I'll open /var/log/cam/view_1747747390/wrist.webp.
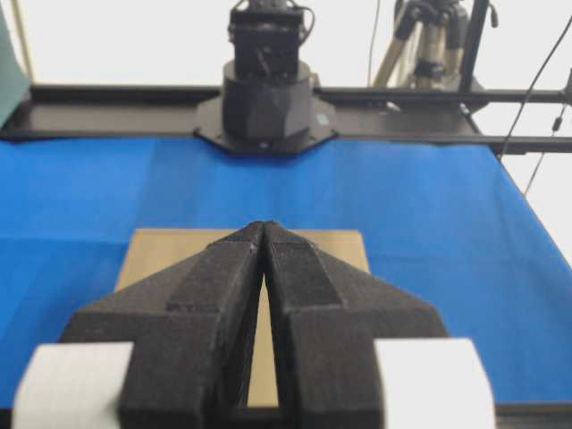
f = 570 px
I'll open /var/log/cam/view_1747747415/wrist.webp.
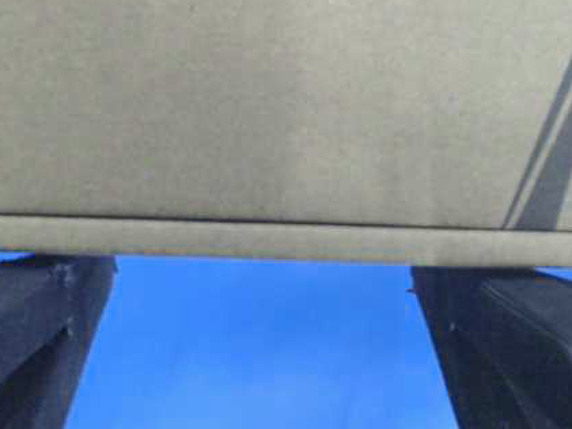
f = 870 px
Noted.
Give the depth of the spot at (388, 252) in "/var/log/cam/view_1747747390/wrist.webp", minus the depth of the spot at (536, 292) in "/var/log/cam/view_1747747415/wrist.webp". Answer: 44.8 centimeters.
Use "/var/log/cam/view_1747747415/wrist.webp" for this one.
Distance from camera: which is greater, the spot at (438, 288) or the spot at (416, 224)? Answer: The spot at (438, 288).
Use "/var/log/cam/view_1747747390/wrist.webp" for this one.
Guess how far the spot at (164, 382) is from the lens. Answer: 7.7 centimeters.
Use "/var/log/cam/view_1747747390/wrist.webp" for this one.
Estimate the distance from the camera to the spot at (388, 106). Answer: 91.4 centimeters.
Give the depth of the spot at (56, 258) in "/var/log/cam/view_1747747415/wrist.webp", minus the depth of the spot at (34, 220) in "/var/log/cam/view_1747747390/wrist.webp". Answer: -46.3 centimeters.
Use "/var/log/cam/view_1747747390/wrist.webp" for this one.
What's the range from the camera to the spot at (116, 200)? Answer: 63.7 centimeters.
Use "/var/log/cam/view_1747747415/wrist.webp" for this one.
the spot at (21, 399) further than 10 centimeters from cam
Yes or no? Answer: Yes.
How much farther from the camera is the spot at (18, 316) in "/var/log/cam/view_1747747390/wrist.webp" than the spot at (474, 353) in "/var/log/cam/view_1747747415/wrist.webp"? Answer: 33.3 centimeters.
